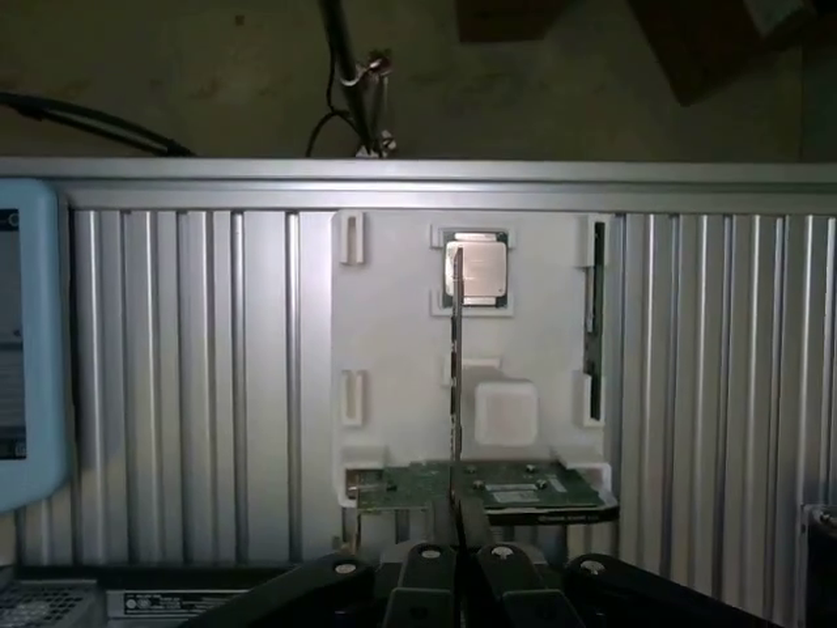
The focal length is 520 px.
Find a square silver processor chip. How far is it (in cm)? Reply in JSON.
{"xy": [484, 249], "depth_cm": 34.6}
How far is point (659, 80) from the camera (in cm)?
121.8
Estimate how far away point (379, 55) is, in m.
0.54
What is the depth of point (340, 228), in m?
0.34
